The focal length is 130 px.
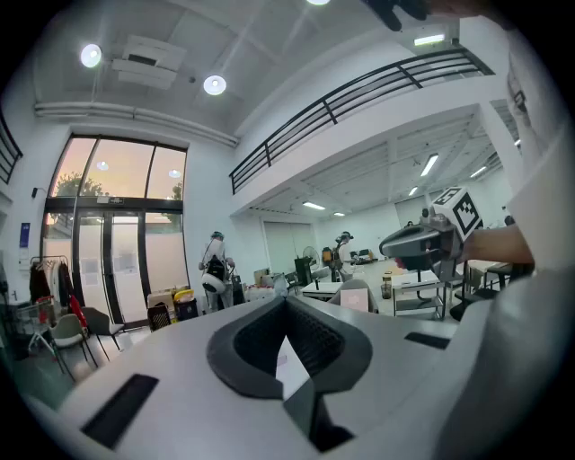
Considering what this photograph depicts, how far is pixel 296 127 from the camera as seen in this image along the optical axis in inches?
94.68

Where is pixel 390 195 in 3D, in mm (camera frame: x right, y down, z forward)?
(4374, -1425, 4584)

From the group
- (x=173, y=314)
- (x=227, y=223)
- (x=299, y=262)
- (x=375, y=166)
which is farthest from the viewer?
(x=299, y=262)

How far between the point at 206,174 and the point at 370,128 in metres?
3.91

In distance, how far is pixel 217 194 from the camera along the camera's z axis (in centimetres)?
356.0

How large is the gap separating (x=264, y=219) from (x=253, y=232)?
2.328 ft

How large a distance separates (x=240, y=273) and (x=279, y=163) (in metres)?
2.94

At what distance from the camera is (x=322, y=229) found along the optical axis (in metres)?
7.04

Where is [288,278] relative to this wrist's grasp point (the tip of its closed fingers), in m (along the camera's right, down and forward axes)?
(0.192, 1.576, 4.268)

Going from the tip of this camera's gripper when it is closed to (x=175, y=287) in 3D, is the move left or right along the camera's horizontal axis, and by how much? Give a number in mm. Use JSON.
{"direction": "left", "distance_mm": 2370}

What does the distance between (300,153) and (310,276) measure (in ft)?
12.89

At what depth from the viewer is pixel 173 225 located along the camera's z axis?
276.1 centimetres

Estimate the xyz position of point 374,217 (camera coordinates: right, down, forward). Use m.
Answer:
(4.412, -0.604, 5.817)

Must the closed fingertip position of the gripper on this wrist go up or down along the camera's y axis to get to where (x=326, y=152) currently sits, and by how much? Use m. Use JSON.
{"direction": "up", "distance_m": 1.245}

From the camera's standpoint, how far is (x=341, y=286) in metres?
1.18

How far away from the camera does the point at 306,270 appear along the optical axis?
181.98 inches

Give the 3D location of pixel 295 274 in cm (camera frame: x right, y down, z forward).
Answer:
(43.4, 156.8, 465.8)

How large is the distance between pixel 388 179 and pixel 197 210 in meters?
5.42

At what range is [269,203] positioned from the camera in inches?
163.69

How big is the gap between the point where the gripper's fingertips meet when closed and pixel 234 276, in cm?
271.5

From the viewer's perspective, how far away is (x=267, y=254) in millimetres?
4418

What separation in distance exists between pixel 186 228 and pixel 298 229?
177.35 inches

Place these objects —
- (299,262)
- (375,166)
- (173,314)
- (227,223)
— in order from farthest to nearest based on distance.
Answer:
(299,262) > (227,223) > (375,166) > (173,314)

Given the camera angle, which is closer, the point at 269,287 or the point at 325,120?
the point at 325,120

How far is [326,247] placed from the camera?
684.6 centimetres

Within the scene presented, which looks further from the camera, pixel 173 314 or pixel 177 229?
pixel 177 229

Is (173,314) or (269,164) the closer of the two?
(173,314)
